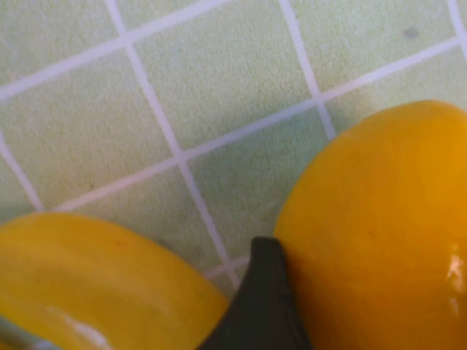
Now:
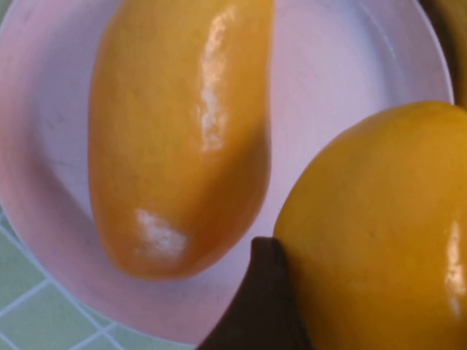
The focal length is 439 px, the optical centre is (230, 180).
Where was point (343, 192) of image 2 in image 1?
moved
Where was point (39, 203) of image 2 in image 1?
out of view
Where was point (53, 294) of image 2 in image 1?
out of view
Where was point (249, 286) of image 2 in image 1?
on the gripper
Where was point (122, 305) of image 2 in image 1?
out of view
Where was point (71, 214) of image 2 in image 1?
out of view
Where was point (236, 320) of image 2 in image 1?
on the gripper
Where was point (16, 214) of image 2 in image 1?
out of view
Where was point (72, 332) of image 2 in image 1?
out of view
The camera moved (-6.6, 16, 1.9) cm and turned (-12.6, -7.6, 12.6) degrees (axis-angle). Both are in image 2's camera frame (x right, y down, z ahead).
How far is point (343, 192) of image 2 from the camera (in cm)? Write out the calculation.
Match in image 1: it moved, so can't triangulate
Estimated depth ≈ 9.2 cm
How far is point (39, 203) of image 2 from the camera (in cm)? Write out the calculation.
Match in image 1: out of view, so can't triangulate
Estimated depth ≈ 20.5 cm
